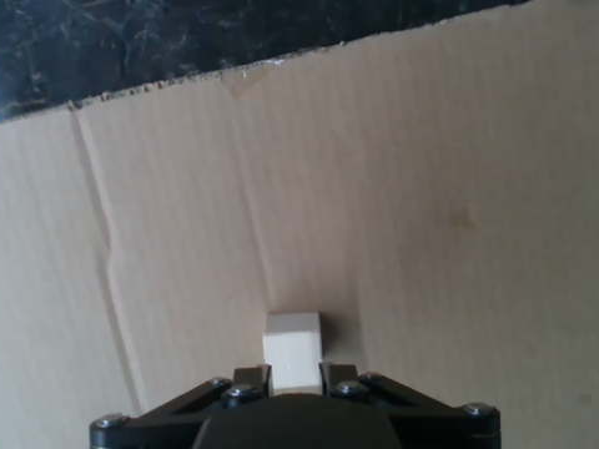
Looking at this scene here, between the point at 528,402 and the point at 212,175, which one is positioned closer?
the point at 212,175

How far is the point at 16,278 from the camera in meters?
0.316

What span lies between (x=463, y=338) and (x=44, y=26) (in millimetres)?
284

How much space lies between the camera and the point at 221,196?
0.308 m

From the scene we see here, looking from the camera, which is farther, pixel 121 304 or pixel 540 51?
pixel 121 304

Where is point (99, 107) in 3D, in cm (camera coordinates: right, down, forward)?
(-10.6, -6.2, 30.0)

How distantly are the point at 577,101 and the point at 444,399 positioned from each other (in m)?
0.182

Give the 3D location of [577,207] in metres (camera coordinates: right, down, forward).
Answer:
(0.152, -0.009, 0.308)

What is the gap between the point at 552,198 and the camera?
0.307 m

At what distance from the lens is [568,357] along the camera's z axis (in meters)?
0.325

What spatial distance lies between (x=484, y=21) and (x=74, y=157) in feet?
0.748

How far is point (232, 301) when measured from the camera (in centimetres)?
31.9

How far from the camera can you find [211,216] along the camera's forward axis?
1.016 ft

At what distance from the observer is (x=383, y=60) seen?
0.295 m

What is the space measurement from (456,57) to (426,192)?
0.236 feet

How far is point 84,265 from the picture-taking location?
31.5cm
